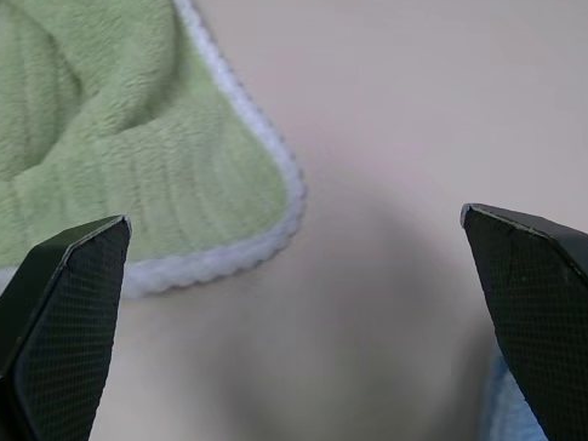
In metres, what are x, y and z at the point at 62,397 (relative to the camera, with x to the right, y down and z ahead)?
(-0.033, 0.025, 0.065)

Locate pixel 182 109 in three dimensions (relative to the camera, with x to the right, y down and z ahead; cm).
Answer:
(-4.5, -4.5, 19.0)

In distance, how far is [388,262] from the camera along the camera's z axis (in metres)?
0.174

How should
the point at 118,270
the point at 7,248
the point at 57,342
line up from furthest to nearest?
1. the point at 7,248
2. the point at 118,270
3. the point at 57,342

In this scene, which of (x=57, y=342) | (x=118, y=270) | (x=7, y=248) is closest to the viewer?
(x=57, y=342)

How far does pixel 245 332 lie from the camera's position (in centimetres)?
15.3

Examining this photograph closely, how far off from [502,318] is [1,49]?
0.202 m

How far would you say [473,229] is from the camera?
10.4 cm

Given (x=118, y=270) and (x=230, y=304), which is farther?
(x=230, y=304)

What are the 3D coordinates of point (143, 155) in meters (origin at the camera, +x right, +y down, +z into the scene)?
(-0.056, -0.024, 0.172)

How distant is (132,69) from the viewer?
0.609ft

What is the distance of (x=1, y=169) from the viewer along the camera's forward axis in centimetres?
15.8

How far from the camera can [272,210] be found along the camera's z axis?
0.581 ft

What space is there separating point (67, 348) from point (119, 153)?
0.115m

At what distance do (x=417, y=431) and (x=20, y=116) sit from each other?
173 mm

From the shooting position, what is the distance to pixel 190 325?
0.492 feet

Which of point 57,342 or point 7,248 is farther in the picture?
point 7,248

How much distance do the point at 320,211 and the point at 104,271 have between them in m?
0.106

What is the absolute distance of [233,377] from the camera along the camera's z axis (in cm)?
14.5

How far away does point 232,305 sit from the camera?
156mm

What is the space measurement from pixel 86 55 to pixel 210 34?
0.200 feet

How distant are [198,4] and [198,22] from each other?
0.015 m

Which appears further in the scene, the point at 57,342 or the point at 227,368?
the point at 227,368
